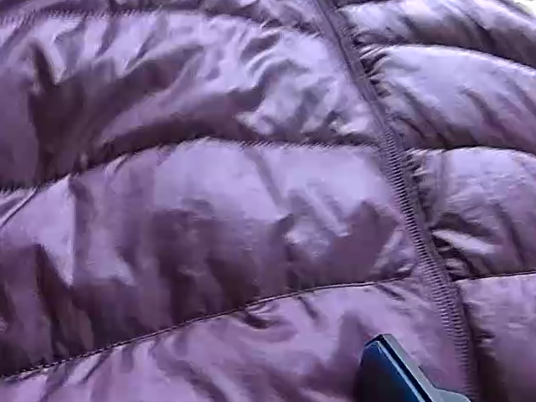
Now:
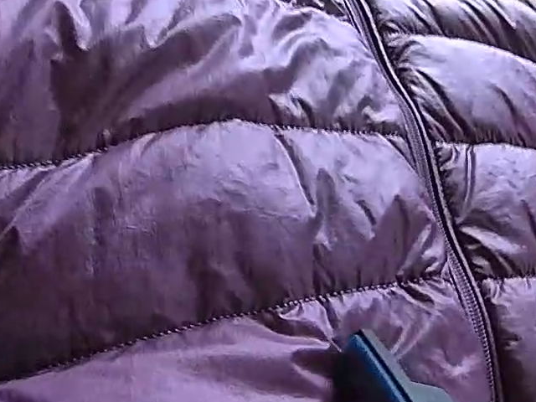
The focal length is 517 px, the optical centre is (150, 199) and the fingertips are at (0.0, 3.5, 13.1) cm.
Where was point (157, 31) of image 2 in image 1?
[125, 62]
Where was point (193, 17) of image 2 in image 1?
[160, 46]
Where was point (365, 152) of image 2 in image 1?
[334, 161]
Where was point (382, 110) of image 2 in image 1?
[350, 122]
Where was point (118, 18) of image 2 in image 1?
[90, 51]
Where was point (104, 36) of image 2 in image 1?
[76, 69]
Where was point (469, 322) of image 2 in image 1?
[443, 320]
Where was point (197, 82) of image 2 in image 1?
[165, 107]
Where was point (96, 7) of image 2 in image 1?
[70, 43]
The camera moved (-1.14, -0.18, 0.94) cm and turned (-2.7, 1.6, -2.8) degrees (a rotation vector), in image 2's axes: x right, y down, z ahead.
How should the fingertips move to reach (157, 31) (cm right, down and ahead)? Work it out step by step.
In image 1: (125, 62)
Lens distortion: small
Without the rotation = (125, 62) rotated by (2.7, -1.6, 2.8) degrees = (117, 34)
Shift in x = 117 - 157 = -40 px
Pixels from centre = 117 - 150 = -33 px
Depth = (focal length × move right - pixels from centre × move ahead) / shift = (517 × (-1.14) - (-33) × 0.94) / (-40) = (-589.38 - (-31.02)) / (-40) = -558.36 / (-40) = 14.0 cm
Right of the camera ≈ 0.2 cm
Down from the camera ≈ -4.7 cm
Offset = (right, down, depth) - fingertips = (0.2, -4.7, 14.0) - (0.0, 3.5, 13.1) = (0.2, -8.2, 0.9) cm
Between the fingers? no
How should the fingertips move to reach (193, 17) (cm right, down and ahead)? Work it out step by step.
In image 1: (160, 46)
Lens distortion: small
Without the rotation = (160, 46) rotated by (2.7, -1.6, 2.8) degrees = (154, 20)
Shift in x = 154 - 193 = -39 px
Pixels from centre = 154 - 150 = 4 px
Depth = (focal length × move right - pixels from centre × move ahead) / shift = (517 × (-1.14) - 4 × 0.94) / (-39) = (-589.38 - 3.76) / (-39) = -593.14 / (-39) = 15.2 cm
Right of the camera ≈ 1.3 cm
Down from the camera ≈ -5.6 cm
Offset = (right, down, depth) - fingertips = (1.3, -5.6, 15.2) - (0.0, 3.5, 13.1) = (1.3, -9.1, 2.1) cm
Between the fingers? no
